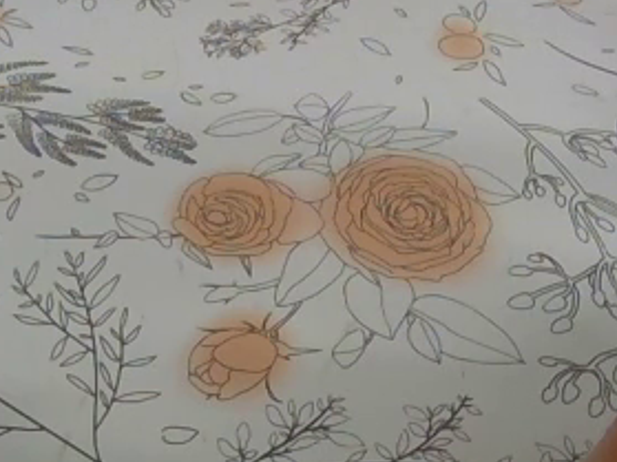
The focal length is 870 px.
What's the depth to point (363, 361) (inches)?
Approx. 7.3 in.
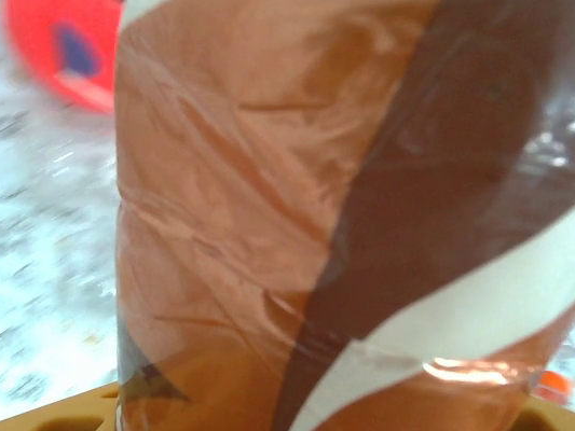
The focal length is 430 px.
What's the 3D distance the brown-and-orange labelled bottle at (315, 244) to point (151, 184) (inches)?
Approx. 1.0 in.
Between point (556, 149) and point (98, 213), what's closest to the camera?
Point (556, 149).
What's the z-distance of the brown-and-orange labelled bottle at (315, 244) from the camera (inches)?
Approx. 2.0 in.
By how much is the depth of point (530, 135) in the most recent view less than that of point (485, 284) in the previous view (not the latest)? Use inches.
6.0 in.
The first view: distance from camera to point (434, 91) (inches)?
Approx. 9.4 in.
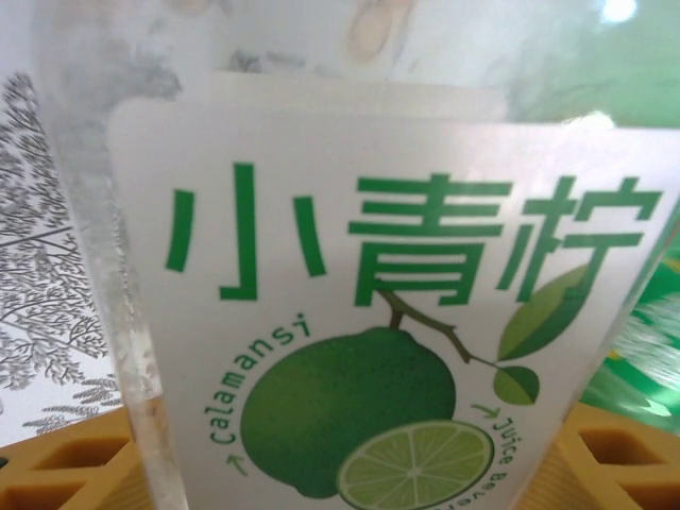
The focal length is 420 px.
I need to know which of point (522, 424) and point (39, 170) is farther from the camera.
Point (39, 170).
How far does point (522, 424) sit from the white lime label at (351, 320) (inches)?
Approx. 1.3 in.
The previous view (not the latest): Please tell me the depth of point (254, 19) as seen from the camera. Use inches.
Approx. 2.1 in.
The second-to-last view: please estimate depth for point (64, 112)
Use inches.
Approx. 12.4 in.
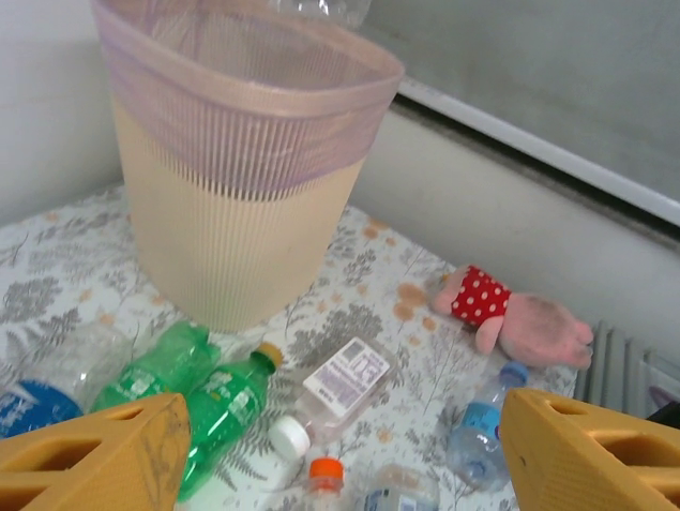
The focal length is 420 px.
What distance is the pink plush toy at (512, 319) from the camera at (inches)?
Approx. 22.0 in.
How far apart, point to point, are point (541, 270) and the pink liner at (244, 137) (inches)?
Approx. 25.4 in.
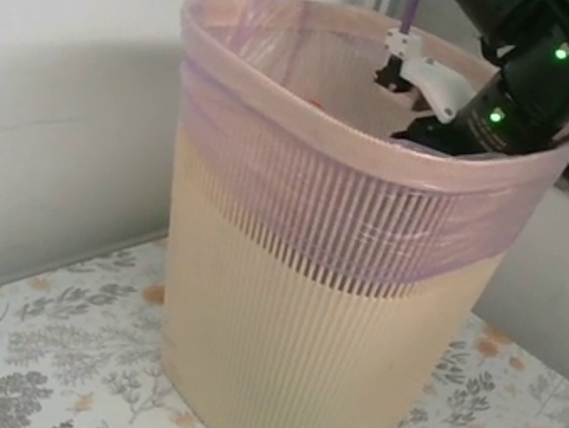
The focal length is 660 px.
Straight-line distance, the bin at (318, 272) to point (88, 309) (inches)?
Approx. 12.1 in.
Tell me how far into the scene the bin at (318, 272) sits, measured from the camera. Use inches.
Approx. 15.7 in.
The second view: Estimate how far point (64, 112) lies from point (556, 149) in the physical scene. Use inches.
Approx. 13.4 in.
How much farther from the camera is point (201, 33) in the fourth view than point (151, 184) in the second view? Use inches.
16.2 in.
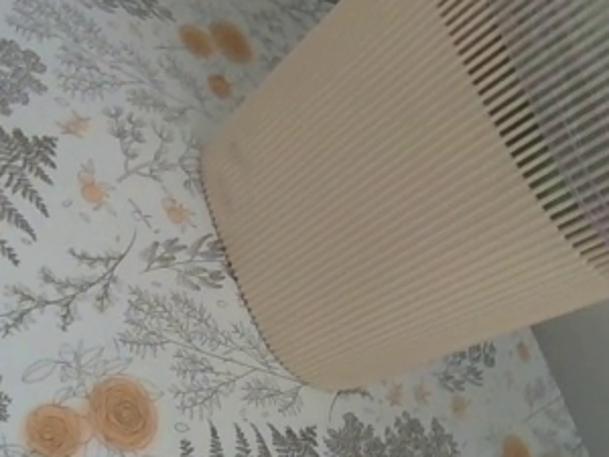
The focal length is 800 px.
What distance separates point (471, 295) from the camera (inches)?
Approx. 16.3 in.
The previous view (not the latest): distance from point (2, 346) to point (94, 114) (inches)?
Approx. 9.5 in.
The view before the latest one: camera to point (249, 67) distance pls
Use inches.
Approx. 14.9 in.
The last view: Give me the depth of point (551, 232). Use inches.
Approx. 14.5 in.
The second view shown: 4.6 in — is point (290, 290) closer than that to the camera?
Yep.
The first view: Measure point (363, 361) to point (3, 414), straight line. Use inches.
Approx. 2.9 in.
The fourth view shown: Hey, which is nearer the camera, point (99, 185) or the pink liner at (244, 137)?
The pink liner at (244, 137).
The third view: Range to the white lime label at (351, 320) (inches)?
Approx. 2.1 in.
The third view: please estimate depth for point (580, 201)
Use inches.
Approx. 2.1 in.
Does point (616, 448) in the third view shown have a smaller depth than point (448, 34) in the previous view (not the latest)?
Yep.
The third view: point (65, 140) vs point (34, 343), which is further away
Point (34, 343).
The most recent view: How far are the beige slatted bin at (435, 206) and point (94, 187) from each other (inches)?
Approx. 7.7 in.
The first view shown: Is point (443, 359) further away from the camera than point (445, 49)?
Nope.
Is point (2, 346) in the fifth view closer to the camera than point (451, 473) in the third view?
Nope.
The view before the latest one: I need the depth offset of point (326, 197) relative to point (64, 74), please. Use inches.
Approx. -10.8 in.
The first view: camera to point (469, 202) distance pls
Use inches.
Approx. 8.4 in.
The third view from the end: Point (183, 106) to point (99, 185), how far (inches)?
Approx. 17.8 in.
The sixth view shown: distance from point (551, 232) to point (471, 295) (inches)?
Approx. 2.4 in.
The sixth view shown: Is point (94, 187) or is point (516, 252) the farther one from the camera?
Point (94, 187).
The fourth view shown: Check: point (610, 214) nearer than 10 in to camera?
Nope.
